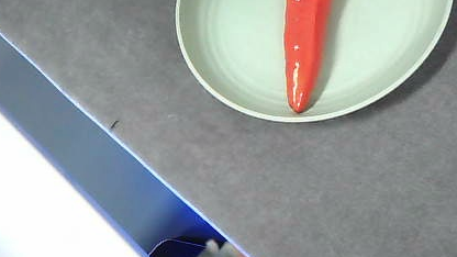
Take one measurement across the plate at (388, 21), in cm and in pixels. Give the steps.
Actual size ≈ 19.5 cm
Edge pixels: (175, 15), (450, 9)
Size in the image = √((450 - 175)² + (15 - 9)²) = 275 px
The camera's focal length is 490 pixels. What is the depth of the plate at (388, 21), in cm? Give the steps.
Distance from the camera = focal length × actual size / size in the image = 490 × 19.5 / 275 = 34.7 cm
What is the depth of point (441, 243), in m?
0.31
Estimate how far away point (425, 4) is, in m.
0.34
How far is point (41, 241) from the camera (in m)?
0.41
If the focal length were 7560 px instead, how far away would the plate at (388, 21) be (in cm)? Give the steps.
Distance from the camera = focal length × actual size / size in the image = 7560 × 19.5 / 275 = 536.1 cm
